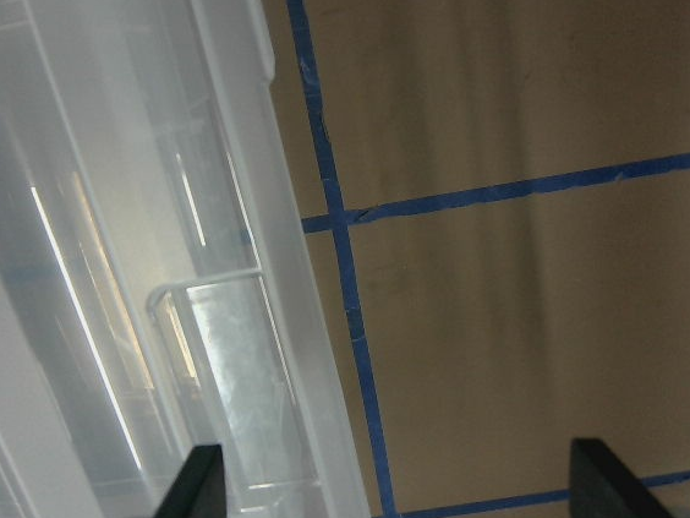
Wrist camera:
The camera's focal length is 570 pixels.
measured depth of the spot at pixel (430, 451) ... 16.3 in
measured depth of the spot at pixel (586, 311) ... 14.8 in
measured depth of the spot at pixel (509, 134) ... 13.3 in
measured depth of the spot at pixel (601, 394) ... 15.7 in
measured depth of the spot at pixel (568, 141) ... 13.3 in
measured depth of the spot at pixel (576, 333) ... 15.1 in
